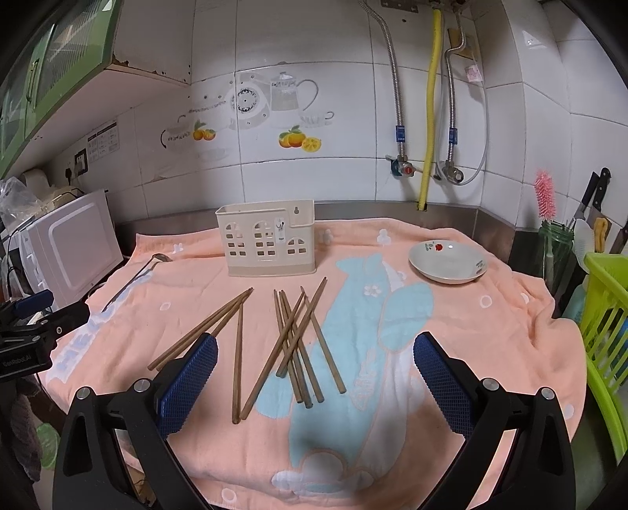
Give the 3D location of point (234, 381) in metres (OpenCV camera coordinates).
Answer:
(-0.100, 0.145, 0.271)

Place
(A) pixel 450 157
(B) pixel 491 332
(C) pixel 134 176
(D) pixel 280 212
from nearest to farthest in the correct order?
(B) pixel 491 332 < (D) pixel 280 212 < (A) pixel 450 157 < (C) pixel 134 176

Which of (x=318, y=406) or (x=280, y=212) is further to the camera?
(x=280, y=212)

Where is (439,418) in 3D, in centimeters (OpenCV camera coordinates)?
(14.3, 17.1, 20.6)

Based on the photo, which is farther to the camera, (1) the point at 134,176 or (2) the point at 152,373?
(1) the point at 134,176

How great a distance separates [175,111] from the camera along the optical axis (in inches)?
18.16

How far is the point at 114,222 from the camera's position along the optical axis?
0.610 metres

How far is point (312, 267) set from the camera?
504mm

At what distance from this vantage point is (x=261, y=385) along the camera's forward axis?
268 millimetres

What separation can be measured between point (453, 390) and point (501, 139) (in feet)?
2.107

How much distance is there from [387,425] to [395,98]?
0.597m

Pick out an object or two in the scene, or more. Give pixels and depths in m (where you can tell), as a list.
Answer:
- pink brush [545,196]
- white dish [448,260]: 0.503 m
- green rack [607,334]

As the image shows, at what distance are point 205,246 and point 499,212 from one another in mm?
779

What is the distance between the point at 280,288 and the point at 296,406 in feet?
0.830

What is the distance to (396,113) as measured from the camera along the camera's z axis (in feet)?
1.542

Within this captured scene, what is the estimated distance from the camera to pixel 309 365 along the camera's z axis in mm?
295

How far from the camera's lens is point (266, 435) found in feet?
0.685

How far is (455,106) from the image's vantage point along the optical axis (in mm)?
432
